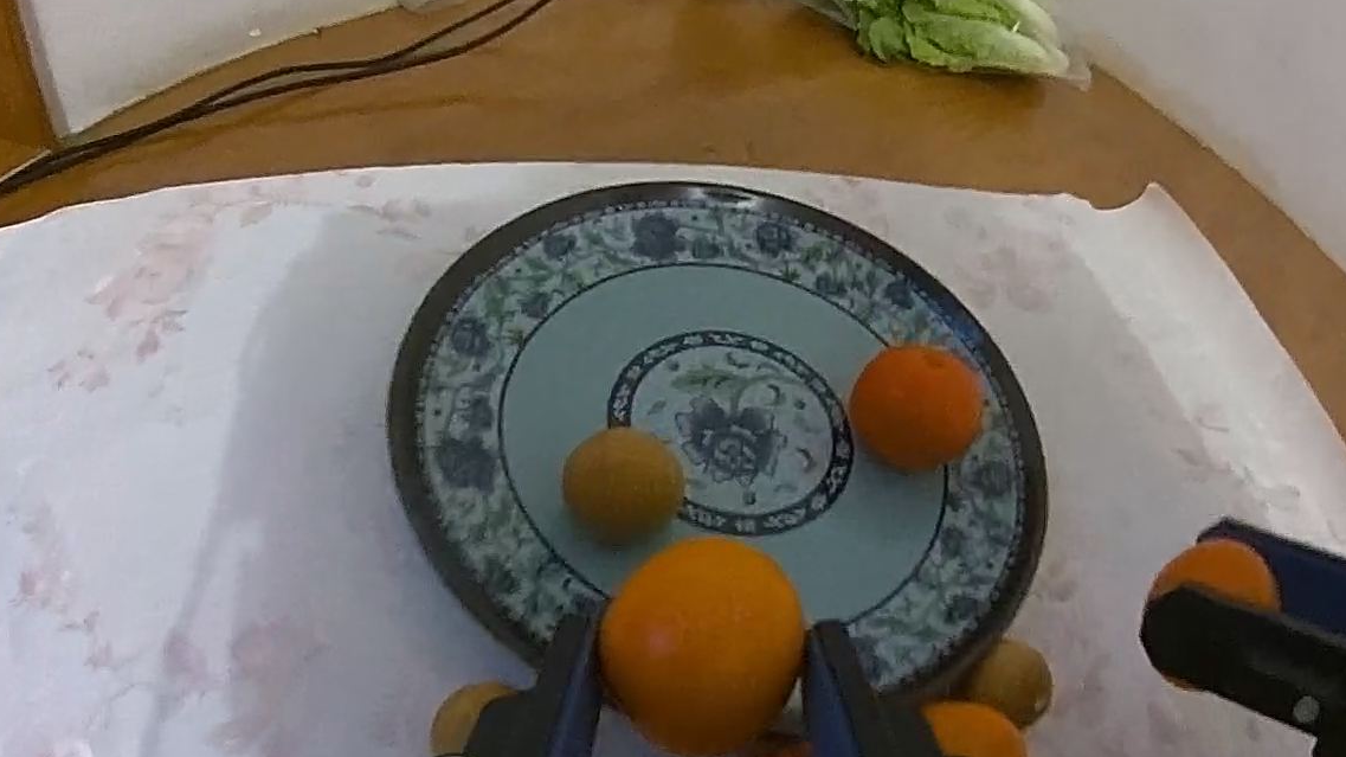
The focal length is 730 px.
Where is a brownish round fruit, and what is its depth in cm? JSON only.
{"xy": [623, 485], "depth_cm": 15.7}
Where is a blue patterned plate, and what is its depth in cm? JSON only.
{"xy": [490, 342], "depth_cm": 19.2}
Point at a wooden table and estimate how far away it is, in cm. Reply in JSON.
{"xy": [609, 94], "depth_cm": 31.6}
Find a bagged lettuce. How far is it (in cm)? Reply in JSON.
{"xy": [946, 5], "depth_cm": 38.8}
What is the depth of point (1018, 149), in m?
0.364
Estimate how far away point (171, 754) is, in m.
0.121
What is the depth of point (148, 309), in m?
0.188
